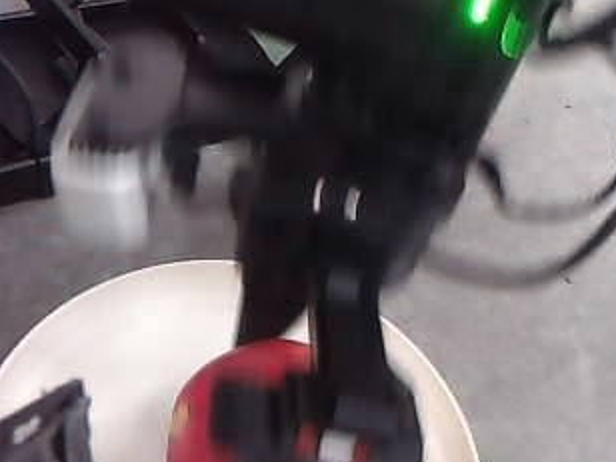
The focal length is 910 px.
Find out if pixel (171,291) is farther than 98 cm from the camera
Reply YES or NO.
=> NO
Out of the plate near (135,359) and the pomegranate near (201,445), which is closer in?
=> The pomegranate, by the look of it.
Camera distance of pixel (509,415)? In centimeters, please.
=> About 45.7 cm.
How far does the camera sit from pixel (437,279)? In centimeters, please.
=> Estimated at 50.6 cm.
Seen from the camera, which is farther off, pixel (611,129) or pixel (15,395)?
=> Pixel (611,129) is the farther one.
